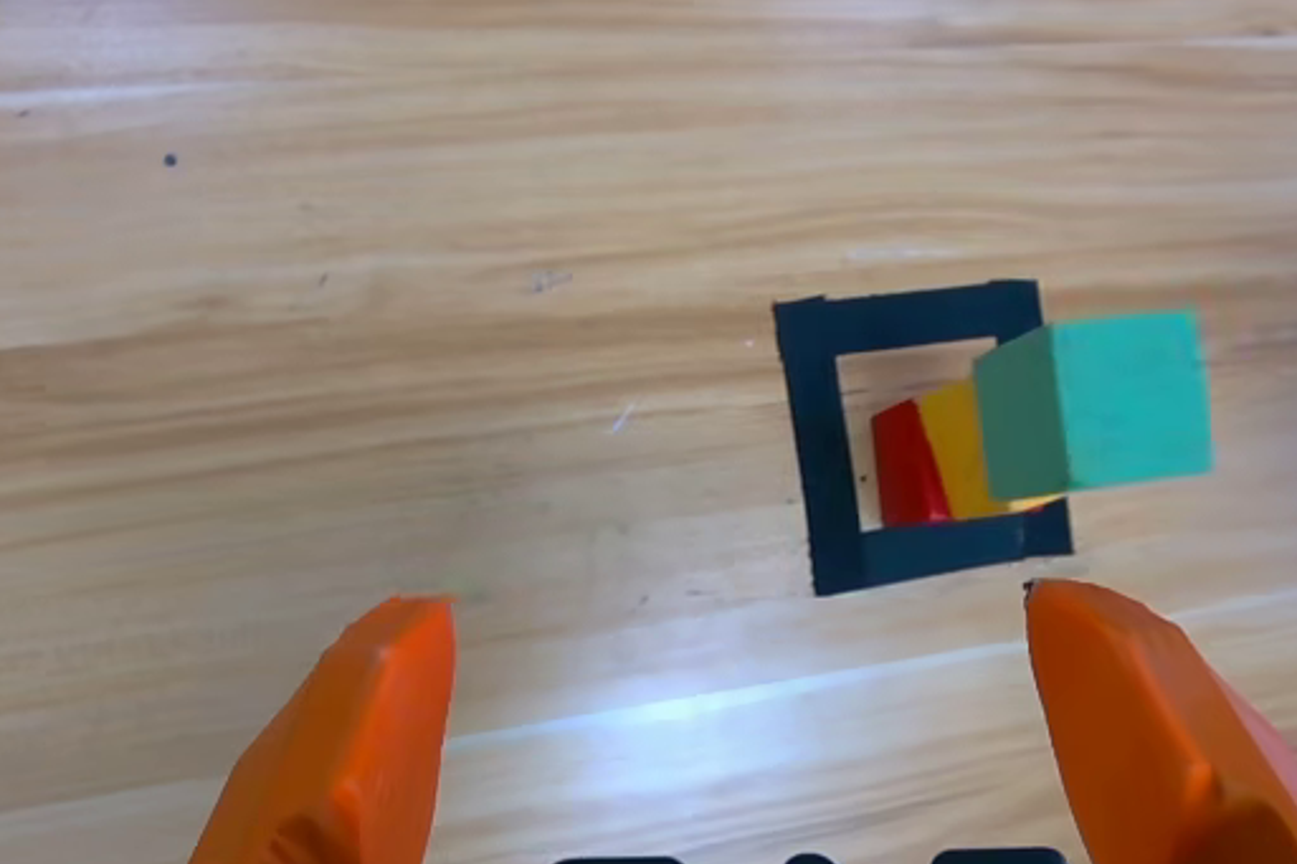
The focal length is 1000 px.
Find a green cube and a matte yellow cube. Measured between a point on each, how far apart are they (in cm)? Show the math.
Green cube: pixel (1093, 404), depth ~ 23.6 cm
Matte yellow cube: pixel (951, 416), depth ~ 29.6 cm
Offset across the image ~ 1.9 cm
Depth offset = 29.6 - 23.6 = 6.0 cm
Distance = sqrt(offset across the image**2 + depth offset**2) = sqrt(1.9**2 + 6.0**2) = 6.3 cm
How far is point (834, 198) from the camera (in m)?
0.353
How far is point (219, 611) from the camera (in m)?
0.311
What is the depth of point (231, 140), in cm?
31.4
